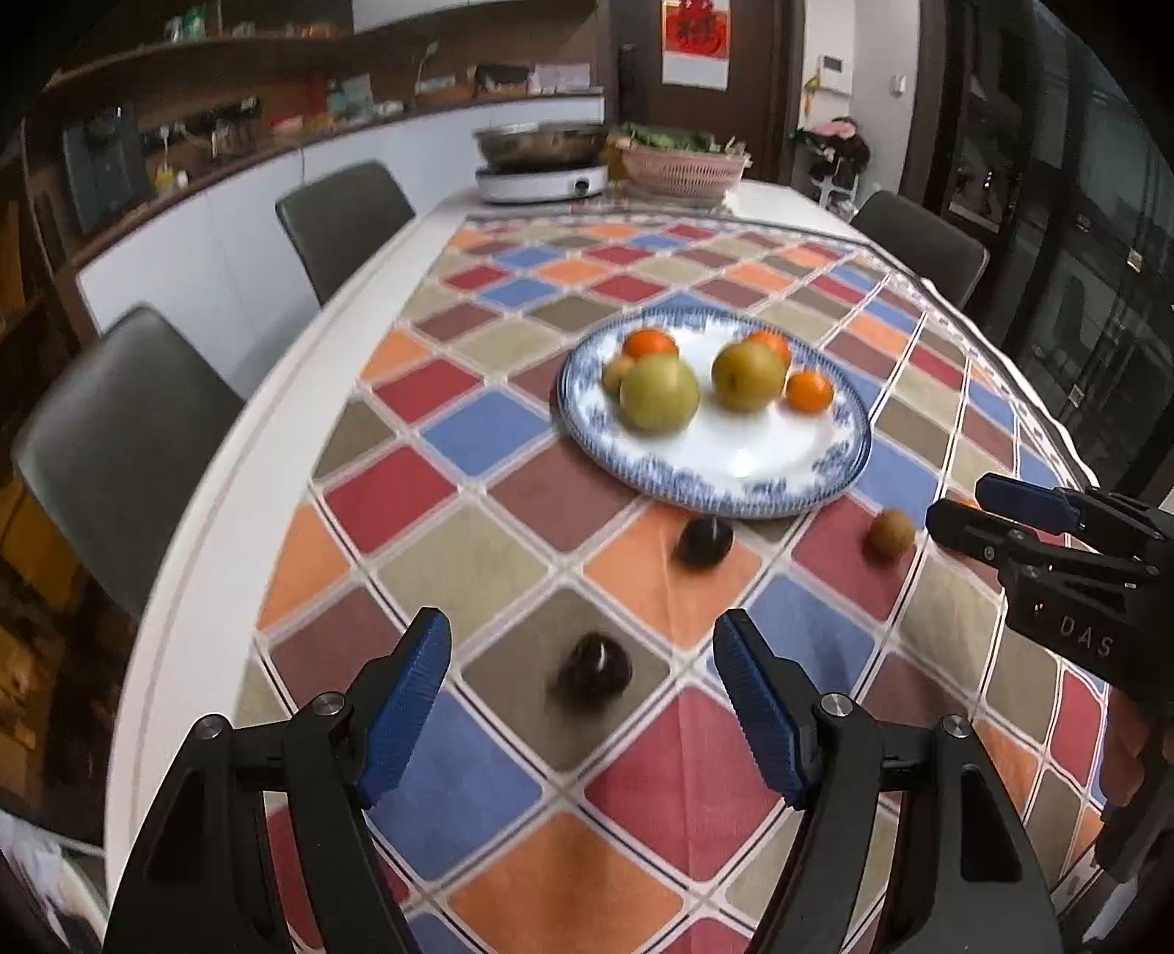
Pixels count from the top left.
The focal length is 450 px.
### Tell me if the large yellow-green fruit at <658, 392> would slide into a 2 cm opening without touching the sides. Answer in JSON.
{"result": false}

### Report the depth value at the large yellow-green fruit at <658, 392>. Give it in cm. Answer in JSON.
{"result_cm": 24.9}

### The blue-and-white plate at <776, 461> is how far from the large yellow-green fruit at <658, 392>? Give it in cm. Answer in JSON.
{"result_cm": 8.5}

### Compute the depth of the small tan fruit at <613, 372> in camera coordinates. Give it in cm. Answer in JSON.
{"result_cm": 28.7}

